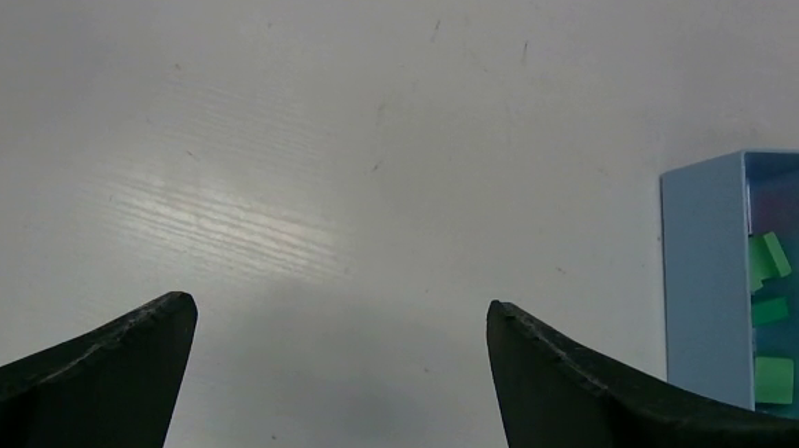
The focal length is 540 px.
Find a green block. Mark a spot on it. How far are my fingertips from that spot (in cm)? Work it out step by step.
Where the fingertips would meet: pixel (336, 308), depth ≈ 14.9 cm
Green block: pixel (773, 373), depth ≈ 34.3 cm
Forward = object depth − fingertip depth = 34.3 − 14.9 = 19.4 cm
Right of the fingertips ≈ 27.3 cm
Down from the fingertips ≈ 6.4 cm
Distance = √(forward² + right² + down²) = √(19.4² + 27.3² + 6.4²) = 34.1 cm
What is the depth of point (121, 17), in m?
0.336
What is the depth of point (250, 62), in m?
0.345
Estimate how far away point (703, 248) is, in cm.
33.9
